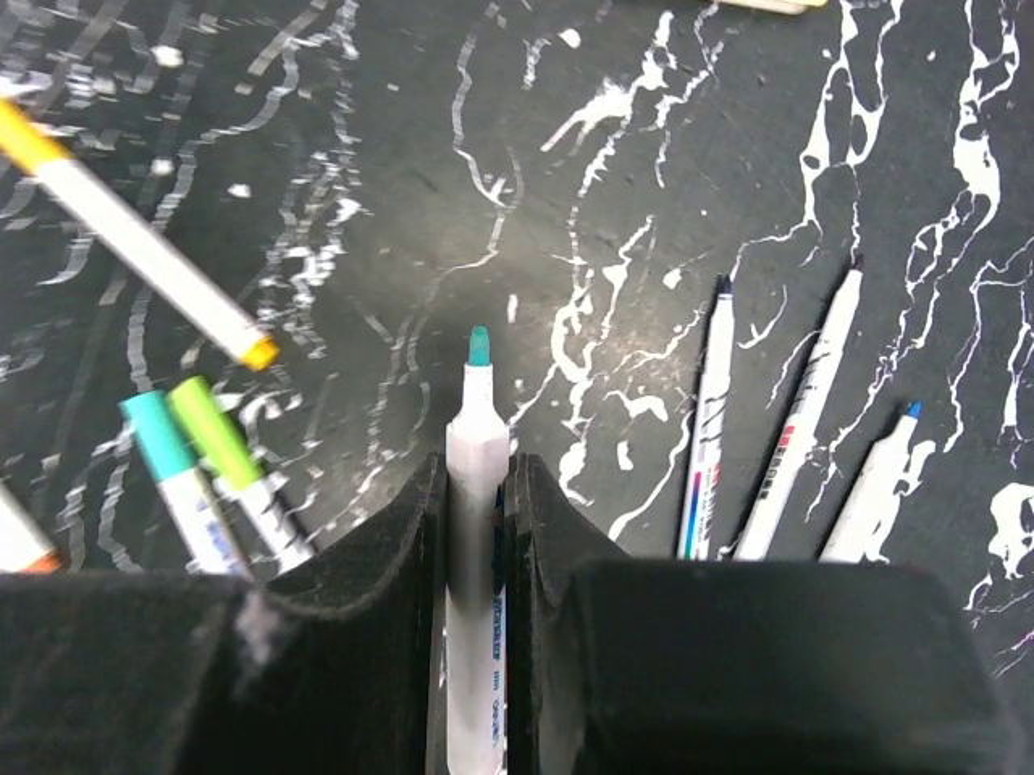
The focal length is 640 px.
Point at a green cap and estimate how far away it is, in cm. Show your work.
Position in the image: (210, 428)
Edges: (180, 385), (248, 484)
Apparent span = √((248 - 180)² + (484 - 385)²) = 120 px
Physical span ≈ 4.1 cm
Distance = focal length · physical span / apparent span = 640 · 4.1 / 120 = 21.9 cm
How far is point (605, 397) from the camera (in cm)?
23.5
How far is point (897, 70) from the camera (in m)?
0.227
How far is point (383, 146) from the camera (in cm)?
21.8
